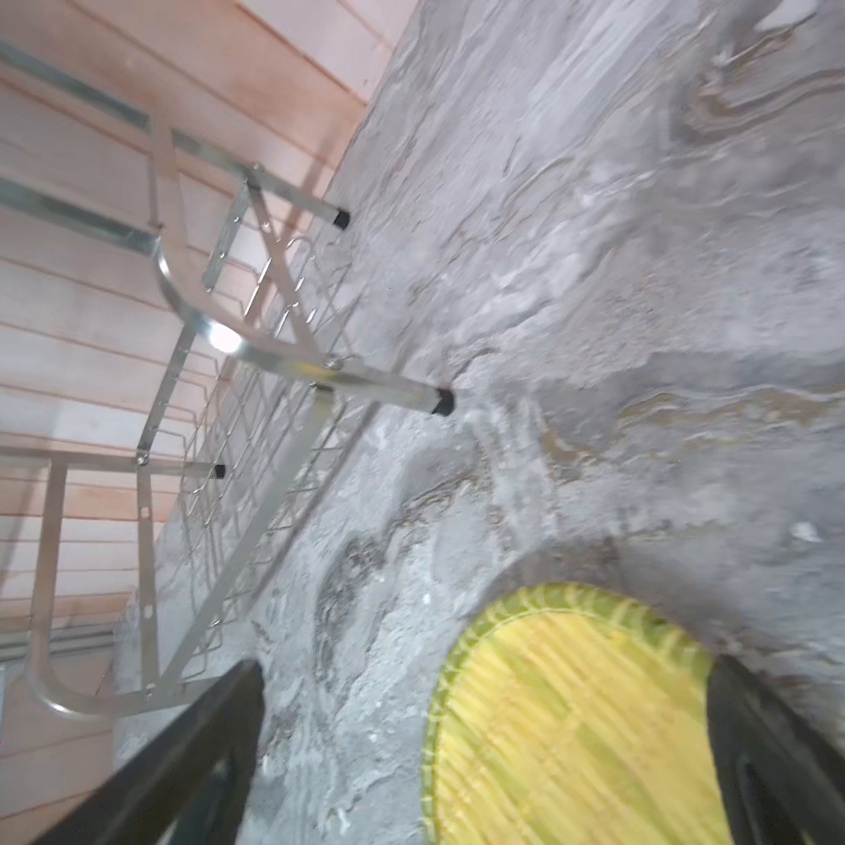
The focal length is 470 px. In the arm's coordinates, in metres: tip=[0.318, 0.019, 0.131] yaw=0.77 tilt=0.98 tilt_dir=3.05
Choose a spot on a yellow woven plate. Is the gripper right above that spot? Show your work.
Yellow woven plate: at (565, 749)
Where the gripper would land: (492, 686)
Offset right in the image ≈ -0.066 m (measured in the arm's xy plane; from this camera angle, the point appears right of the landing spot)
Offset up in the image ≈ -0.059 m
Image right, in the arm's axes = (cos(yaw), sin(yaw)) = (cos(0.77), sin(0.77)) = (0.718, 0.696)
Image up, in the arm's axes = (-sin(yaw), cos(yaw)) = (-0.696, 0.718)
Move = offset right · image right + offset up · image up = -0.066 · (0.718, 0.696) + (-0.059) · (-0.696, 0.718) = (-0.006, -0.088) m
Goal = tip + move = (0.318, 0.019) + (-0.006, -0.088) = (0.312, -0.069) m
Length of the move = √((-0.006)² + (-0.088)²) = 0.088 m
Lined up (within 0.02 m)? 0.088 ≥ 0.02, so no
